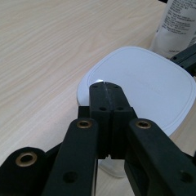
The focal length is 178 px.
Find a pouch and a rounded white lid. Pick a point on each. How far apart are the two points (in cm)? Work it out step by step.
Pouch: pixel (185, 23), depth ≈ 27.6 cm
Rounded white lid: pixel (148, 87), depth ≈ 12.0 cm
Difference across the image ≈ 15.4 cm
Depth difference = 27.6 − 12.0 = 15.6 cm
Distance = √(difference across the image² + depth difference²) = √(15.4² + 15.6²) = 21.9 cm
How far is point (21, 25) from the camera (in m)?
0.36
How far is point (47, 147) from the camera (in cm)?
21.5
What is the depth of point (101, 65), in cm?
13.4
